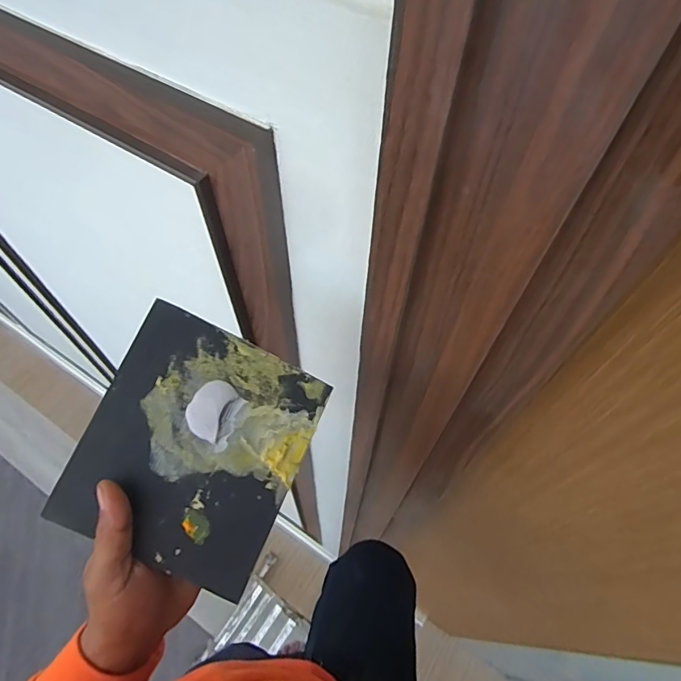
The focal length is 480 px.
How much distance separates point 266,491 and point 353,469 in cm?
43.9

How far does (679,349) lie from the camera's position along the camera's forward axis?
0.35 metres

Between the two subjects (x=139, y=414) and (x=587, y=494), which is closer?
(x=139, y=414)

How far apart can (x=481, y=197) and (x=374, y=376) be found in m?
0.24

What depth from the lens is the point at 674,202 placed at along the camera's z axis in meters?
0.22

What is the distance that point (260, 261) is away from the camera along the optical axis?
20.40 inches

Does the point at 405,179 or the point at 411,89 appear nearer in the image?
the point at 411,89

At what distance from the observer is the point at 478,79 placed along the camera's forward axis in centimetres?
21.4

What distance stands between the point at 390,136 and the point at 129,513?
29.3cm

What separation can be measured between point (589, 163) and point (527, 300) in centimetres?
11.5

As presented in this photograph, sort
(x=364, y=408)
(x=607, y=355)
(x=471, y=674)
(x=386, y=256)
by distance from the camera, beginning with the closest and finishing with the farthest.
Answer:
(x=386, y=256) → (x=607, y=355) → (x=364, y=408) → (x=471, y=674)

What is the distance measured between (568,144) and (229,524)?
1.036 ft

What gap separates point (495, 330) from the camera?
35.0 centimetres

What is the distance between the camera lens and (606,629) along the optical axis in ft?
3.02

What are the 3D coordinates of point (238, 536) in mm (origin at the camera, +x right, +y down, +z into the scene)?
(-74, 142, 343)

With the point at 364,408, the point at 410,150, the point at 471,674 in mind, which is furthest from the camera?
the point at 471,674

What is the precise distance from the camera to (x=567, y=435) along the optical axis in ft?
1.65

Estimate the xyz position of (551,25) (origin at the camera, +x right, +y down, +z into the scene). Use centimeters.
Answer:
(8.2, -12.3, 18.6)

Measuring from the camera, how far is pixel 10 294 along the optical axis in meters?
2.40

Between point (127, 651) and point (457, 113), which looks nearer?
point (457, 113)

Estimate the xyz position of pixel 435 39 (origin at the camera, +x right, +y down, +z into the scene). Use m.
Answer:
(0.040, -0.126, 0.198)

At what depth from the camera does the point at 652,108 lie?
0.20 m

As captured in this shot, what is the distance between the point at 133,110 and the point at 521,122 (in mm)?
379
